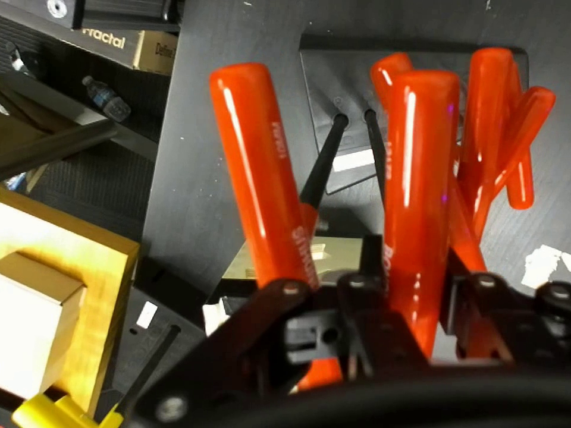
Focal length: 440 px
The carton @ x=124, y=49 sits 52.4 cm from the camera.
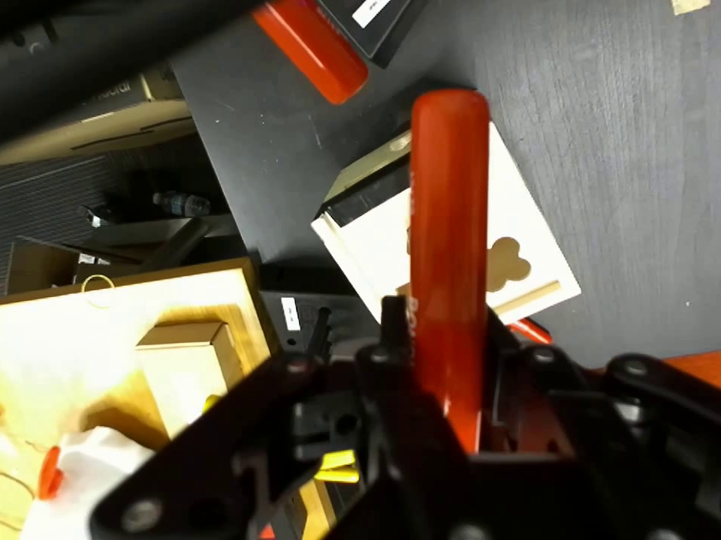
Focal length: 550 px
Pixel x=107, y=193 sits 145.2 cm from the camera.
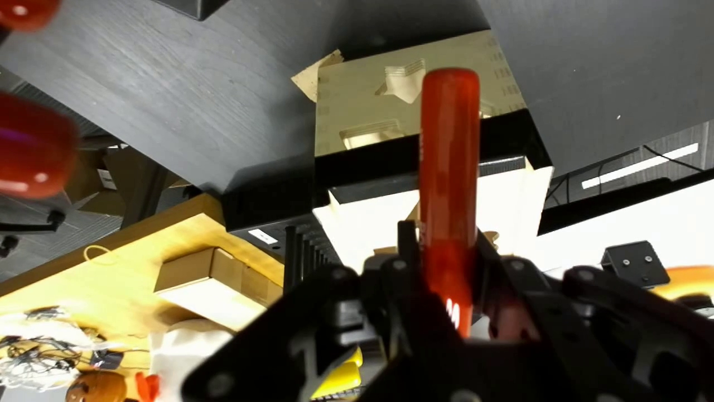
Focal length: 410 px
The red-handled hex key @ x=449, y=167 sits 13.6 cm from the camera.
